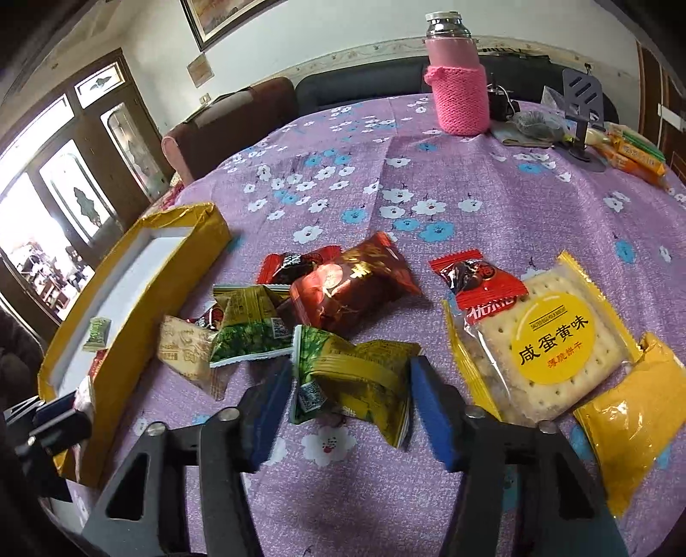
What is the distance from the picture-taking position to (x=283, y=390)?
9.8 centimetres

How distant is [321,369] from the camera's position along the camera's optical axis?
10.6 cm

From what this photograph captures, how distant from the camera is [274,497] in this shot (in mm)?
98

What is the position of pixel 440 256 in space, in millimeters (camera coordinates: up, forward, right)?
(25, 165, 60)

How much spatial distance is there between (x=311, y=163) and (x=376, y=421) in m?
0.304

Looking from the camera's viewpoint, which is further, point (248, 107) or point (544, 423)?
point (248, 107)

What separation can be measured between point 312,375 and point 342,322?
4.1cm

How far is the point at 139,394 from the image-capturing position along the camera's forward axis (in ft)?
0.510

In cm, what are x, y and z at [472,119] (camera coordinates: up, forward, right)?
(23.1, 26.2, 16.0)

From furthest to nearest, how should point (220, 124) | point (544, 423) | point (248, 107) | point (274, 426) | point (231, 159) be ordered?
point (248, 107) > point (220, 124) > point (231, 159) > point (274, 426) > point (544, 423)

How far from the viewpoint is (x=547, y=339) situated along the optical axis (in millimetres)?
94

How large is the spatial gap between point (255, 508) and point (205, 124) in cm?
152.1

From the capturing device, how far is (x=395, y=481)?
93 millimetres

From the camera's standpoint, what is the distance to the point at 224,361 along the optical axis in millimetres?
129

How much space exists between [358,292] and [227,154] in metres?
1.497

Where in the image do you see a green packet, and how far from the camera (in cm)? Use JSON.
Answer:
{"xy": [356, 381], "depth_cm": 10.5}

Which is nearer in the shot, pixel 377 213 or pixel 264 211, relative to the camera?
pixel 377 213

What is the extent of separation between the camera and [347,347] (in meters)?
0.115
